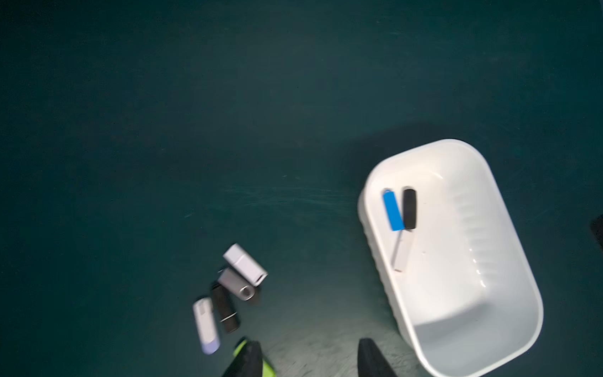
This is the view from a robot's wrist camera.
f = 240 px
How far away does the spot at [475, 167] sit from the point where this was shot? 29.1 centimetres
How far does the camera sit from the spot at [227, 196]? 31.5 centimetres
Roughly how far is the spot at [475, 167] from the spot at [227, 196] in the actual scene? 31.7 centimetres
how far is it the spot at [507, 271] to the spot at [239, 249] 33.9 centimetres
